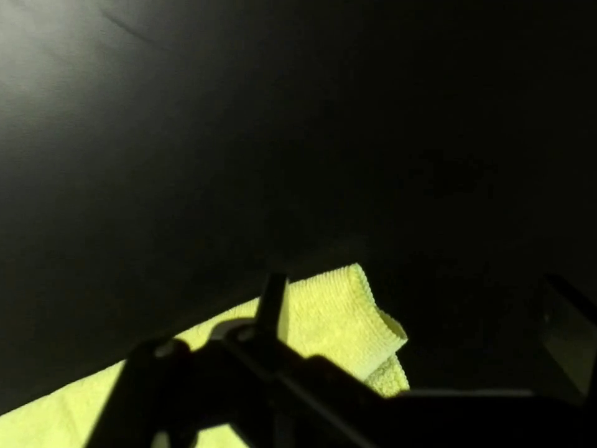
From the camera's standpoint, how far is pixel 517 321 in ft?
0.700

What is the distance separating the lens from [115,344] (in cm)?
25.8

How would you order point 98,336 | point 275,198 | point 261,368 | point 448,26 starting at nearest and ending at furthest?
point 261,368 < point 448,26 < point 275,198 < point 98,336

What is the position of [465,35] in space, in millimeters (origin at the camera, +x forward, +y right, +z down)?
(174, 65, -73)

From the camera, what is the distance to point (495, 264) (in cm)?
20.5

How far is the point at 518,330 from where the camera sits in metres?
0.215

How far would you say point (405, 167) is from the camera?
7.72 inches

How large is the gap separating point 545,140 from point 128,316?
0.221 metres

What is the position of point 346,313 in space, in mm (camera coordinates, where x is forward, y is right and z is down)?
(211, 22, 42)

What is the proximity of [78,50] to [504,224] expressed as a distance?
200 millimetres

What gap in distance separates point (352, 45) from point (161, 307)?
161mm

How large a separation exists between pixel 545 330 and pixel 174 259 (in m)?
0.169

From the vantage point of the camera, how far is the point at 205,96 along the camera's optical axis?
20.1cm

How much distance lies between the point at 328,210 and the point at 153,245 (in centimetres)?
9.0

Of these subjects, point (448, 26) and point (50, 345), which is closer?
point (448, 26)

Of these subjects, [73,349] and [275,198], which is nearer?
[275,198]

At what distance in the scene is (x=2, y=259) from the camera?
24.9 cm

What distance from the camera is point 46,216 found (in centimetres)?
23.6

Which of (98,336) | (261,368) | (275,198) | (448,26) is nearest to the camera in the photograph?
(261,368)

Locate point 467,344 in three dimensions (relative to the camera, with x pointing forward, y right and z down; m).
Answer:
(0.222, 0.085, 0.060)

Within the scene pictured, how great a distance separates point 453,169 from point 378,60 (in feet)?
0.182

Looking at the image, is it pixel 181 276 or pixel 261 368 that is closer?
pixel 261 368

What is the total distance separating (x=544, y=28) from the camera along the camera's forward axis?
0.169 m
